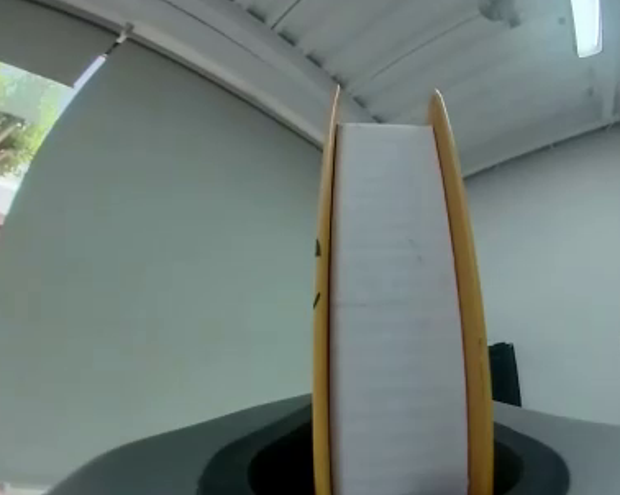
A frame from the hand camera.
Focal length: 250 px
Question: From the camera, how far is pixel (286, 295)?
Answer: 1.3 meters

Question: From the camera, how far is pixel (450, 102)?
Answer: 1.7 meters

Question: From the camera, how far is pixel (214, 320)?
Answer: 1.1 meters

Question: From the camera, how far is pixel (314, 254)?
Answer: 1.5 meters

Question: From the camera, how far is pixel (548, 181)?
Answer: 1.5 meters

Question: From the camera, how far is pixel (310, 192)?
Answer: 1.7 meters

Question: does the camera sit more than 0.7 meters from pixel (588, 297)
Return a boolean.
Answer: True

